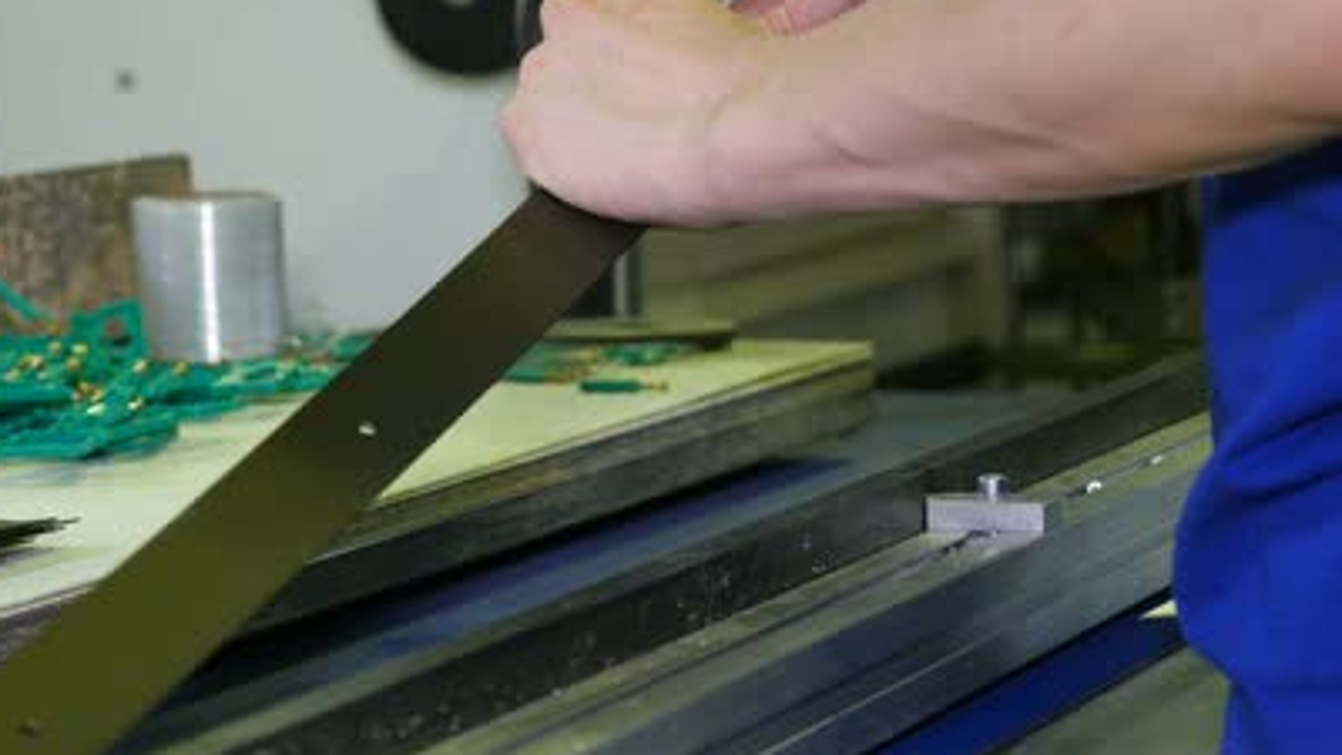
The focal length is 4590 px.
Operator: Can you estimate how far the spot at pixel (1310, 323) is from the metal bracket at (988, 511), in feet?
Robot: Roughly 0.9 feet in a straight line.
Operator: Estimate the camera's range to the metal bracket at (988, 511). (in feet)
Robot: The metal bracket at (988, 511) sits about 5.7 feet away.
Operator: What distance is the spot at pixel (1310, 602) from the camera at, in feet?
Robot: Its depth is about 4.9 feet.
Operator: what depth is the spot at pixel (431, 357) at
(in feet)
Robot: Its depth is about 4.9 feet.
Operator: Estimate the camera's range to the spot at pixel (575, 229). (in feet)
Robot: 5.1 feet or so.
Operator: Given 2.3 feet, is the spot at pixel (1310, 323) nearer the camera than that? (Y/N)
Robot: N
